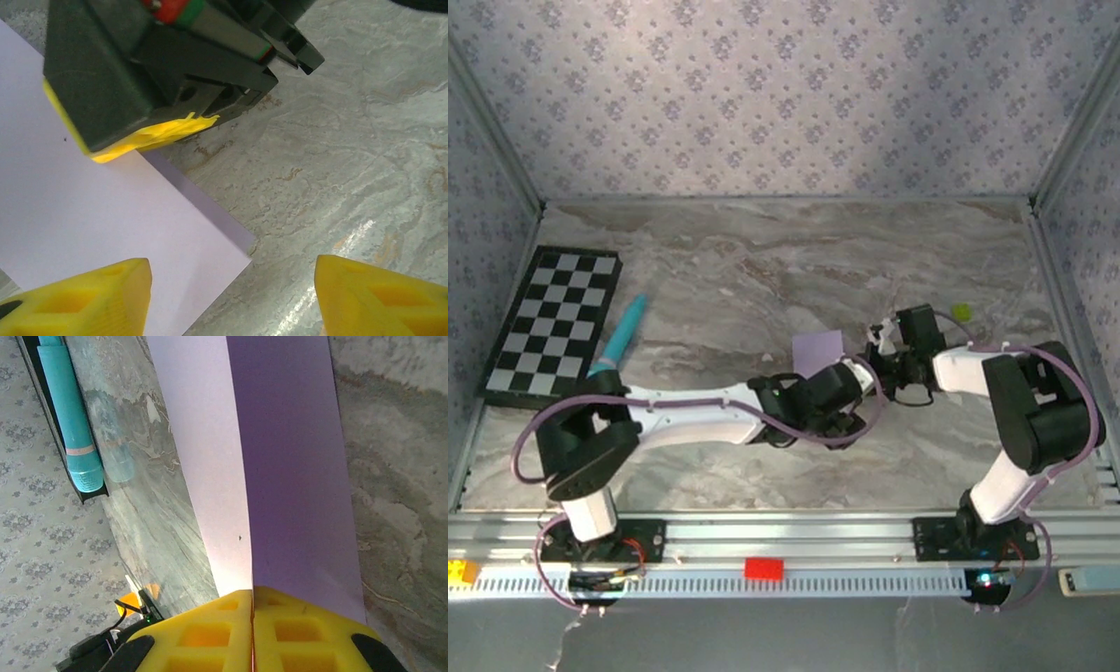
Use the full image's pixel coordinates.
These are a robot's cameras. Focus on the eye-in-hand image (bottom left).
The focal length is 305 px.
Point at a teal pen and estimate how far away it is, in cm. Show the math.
Position in the image: (70, 409)
Opposite edges: (54, 405), (81, 397)
Apparent size = sqrt((81 - 54)^2 + (405 - 397)^2) = 28 px
Real size ≈ 3.5 cm
Distance = focal length * real size / apparent size = 305 * 3.5 / 28 = 38.1 cm
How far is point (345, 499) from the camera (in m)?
0.08
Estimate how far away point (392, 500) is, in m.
0.07
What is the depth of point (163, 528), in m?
0.27
